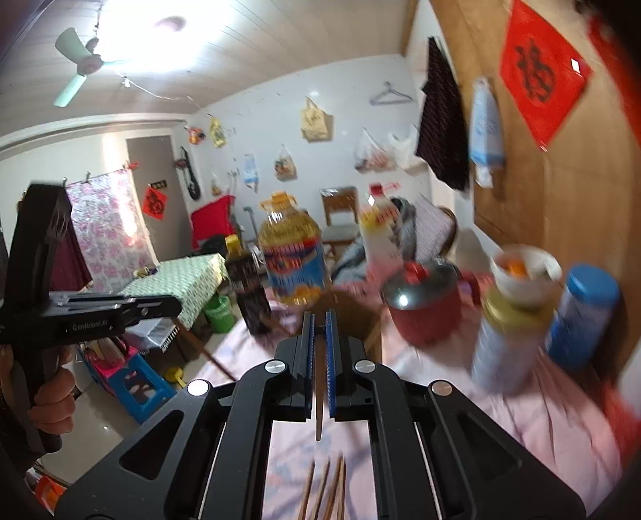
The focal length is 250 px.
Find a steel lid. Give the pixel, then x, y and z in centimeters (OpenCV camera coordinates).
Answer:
(422, 291), at (19.0, 6.8, 43.4)

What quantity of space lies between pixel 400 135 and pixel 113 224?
3015 millimetres

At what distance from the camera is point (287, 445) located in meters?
0.319

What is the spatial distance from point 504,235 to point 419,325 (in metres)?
0.653

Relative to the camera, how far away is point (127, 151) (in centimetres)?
192.2

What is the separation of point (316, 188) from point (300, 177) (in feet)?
0.706

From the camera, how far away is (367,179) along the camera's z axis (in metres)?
2.446

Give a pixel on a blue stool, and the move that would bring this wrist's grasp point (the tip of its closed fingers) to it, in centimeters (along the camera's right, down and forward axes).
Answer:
[140,388], offset (-138.3, 98.0, 116.8)

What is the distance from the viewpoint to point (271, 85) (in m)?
2.219

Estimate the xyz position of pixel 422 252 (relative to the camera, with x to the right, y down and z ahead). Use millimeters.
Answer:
(456, -15, 1052)

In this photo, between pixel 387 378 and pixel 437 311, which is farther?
pixel 437 311

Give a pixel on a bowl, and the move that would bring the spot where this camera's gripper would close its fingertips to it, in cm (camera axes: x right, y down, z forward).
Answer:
[525, 285], offset (26.4, 0.3, 11.0)

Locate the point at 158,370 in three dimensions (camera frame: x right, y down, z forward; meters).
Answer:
(-1.289, 0.910, 1.483)

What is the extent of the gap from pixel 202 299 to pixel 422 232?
161.0 centimetres

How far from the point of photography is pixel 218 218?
270.8 centimetres

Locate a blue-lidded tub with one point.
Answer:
(585, 316)

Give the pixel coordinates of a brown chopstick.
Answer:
(319, 400)

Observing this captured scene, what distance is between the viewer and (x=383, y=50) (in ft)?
5.652

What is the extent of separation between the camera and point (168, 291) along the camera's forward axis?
1.602 meters

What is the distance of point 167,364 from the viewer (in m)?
1.550

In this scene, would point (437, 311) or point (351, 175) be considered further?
point (351, 175)

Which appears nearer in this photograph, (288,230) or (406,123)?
(288,230)
